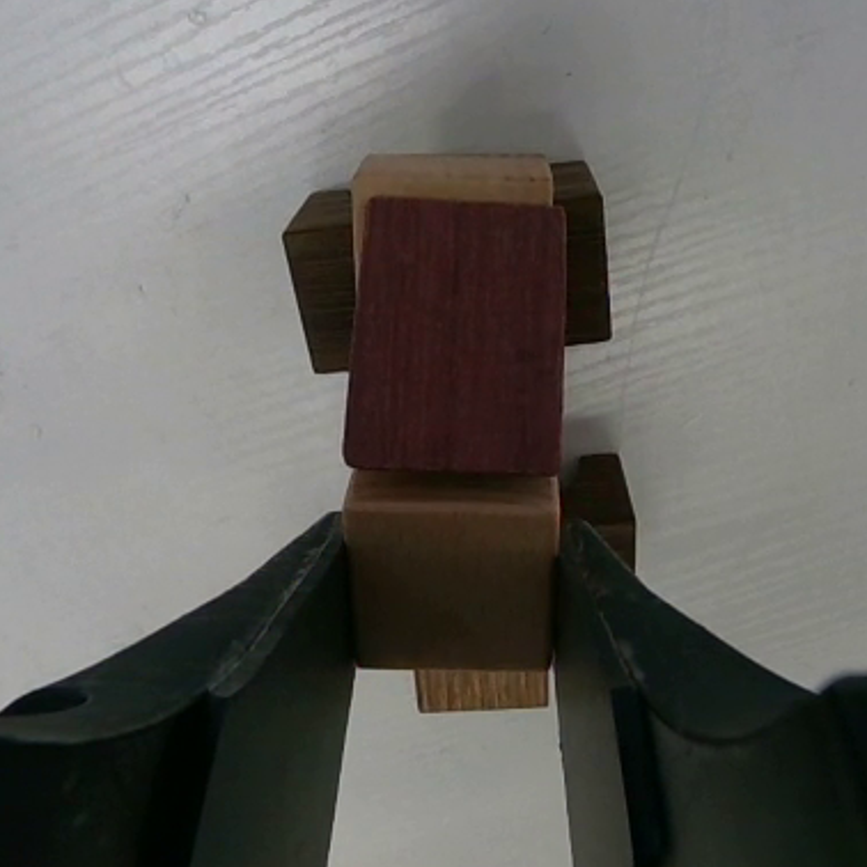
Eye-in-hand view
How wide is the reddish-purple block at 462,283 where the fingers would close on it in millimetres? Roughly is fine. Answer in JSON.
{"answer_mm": 29}
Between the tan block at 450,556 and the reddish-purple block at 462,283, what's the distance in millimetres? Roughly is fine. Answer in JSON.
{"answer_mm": 39}
